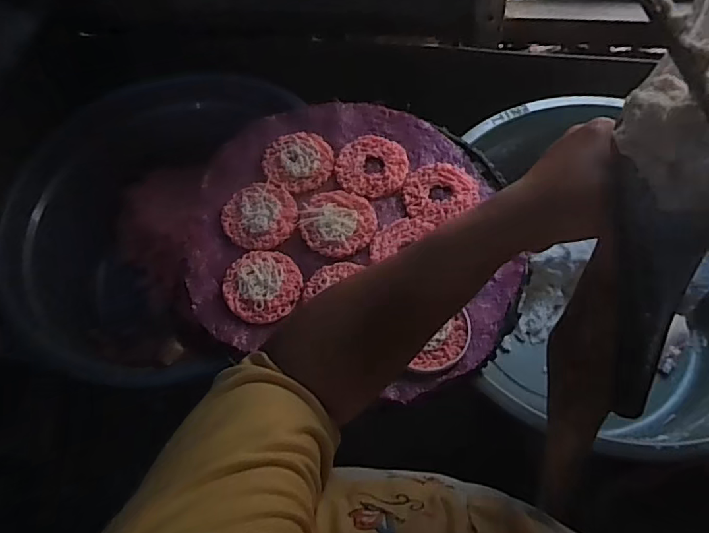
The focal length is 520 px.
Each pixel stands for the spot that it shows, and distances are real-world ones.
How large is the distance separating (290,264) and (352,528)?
305mm

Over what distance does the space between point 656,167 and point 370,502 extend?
0.243 meters

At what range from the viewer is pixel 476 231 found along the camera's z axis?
310 millimetres

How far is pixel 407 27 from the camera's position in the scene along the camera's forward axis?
855 millimetres

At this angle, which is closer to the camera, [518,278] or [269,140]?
[518,278]

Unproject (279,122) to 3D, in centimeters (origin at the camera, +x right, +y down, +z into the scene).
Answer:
(-9.0, -17.2, 62.1)

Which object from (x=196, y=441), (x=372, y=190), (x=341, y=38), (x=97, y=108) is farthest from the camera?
(x=341, y=38)

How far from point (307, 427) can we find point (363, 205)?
0.317 metres

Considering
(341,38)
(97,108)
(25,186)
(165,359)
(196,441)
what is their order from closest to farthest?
(196,441), (165,359), (25,186), (97,108), (341,38)

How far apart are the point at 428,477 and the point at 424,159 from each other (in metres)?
0.350

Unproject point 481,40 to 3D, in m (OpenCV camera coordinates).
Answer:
(0.184, -0.327, 0.754)

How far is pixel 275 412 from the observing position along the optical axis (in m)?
0.288

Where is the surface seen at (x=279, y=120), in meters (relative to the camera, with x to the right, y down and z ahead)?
(-0.089, -0.175, 0.622)

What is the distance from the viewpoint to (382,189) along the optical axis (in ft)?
1.894

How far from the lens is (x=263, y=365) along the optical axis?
0.328 meters

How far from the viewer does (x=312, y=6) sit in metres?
0.867

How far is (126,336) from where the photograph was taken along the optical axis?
679 millimetres

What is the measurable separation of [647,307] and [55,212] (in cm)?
69.6

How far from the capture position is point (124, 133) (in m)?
0.799

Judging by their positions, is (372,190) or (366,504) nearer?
(366,504)

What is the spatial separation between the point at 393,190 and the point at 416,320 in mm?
272

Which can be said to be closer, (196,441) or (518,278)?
(196,441)

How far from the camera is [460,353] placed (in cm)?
48.1
